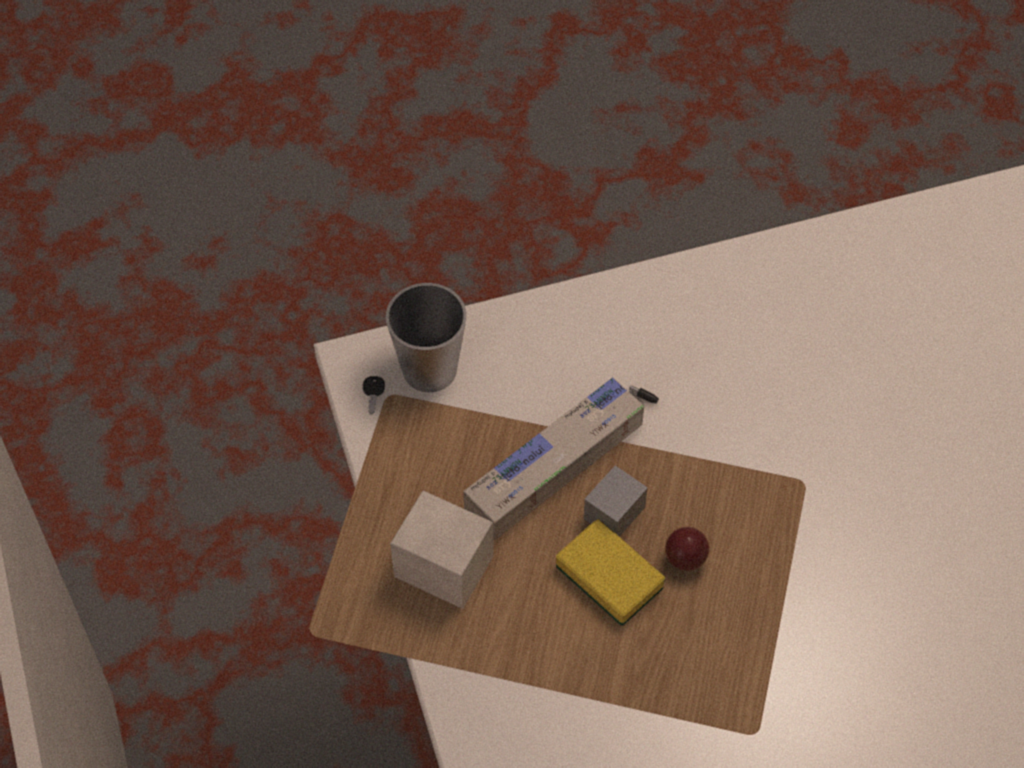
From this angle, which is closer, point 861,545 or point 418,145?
point 861,545

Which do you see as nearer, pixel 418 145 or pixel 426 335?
pixel 426 335

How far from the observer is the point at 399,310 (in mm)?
1982

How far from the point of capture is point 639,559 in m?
1.891

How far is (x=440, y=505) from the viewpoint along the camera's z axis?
1.870 m

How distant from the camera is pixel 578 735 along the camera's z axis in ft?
5.975

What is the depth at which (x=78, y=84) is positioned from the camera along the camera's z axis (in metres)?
3.170

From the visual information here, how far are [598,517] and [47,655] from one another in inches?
22.17

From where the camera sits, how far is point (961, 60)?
10.476 feet

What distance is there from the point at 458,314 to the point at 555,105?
4.040 feet

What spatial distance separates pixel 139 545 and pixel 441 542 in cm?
98.5

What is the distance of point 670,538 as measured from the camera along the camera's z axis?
1893 millimetres

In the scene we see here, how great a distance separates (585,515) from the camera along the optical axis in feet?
6.345

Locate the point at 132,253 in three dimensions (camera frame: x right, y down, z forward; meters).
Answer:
(-0.578, -0.199, 2.989)

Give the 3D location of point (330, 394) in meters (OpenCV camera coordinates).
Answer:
(-0.187, 0.011, 2.022)

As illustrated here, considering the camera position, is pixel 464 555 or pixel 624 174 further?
pixel 624 174

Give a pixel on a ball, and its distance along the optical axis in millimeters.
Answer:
(687, 548), 1879 millimeters

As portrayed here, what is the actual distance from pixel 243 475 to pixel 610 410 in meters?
0.951

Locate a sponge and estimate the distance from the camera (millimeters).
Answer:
(610, 572), 1884 millimeters
